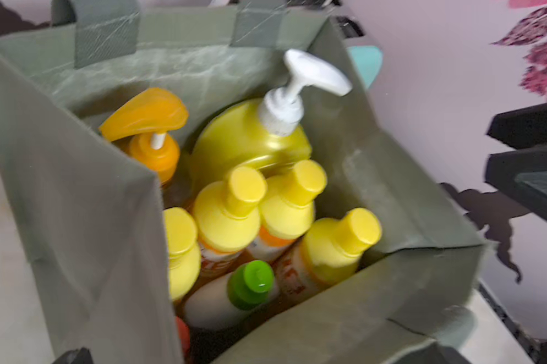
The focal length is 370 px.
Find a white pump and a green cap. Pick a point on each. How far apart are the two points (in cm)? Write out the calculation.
White pump: pixel (312, 72), depth ≈ 27.9 cm
Green cap: pixel (253, 278), depth ≈ 27.4 cm
Gap in the image plane ≈ 15.1 cm
Depth gap = 27.9 - 27.4 = 0.5 cm
Total distance = sqrt(gap in the image plane^2 + depth gap^2) = sqrt(15.1^2 + 0.5^2) = 15.1 cm
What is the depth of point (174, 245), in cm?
21.7
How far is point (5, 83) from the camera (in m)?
0.184
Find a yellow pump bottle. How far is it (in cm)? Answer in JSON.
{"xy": [154, 113], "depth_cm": 23.3}
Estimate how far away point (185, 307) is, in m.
0.302
